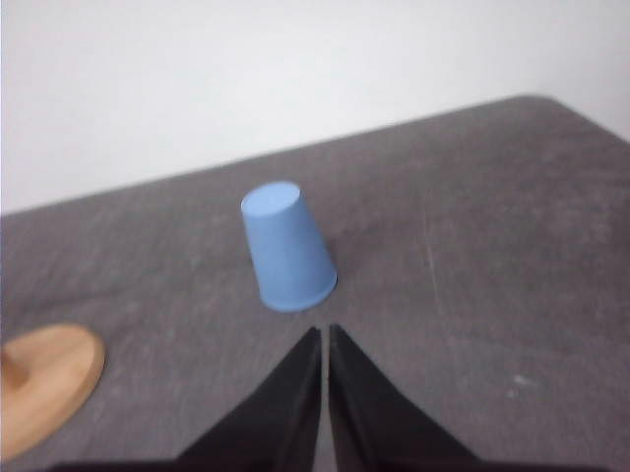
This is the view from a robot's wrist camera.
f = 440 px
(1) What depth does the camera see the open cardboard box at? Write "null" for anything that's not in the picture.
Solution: null
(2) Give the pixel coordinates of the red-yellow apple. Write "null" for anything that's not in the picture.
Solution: null
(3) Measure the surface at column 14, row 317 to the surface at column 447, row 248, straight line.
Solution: ~0.502 m
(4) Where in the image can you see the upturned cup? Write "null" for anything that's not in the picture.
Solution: column 285, row 247
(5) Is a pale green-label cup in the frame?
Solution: no
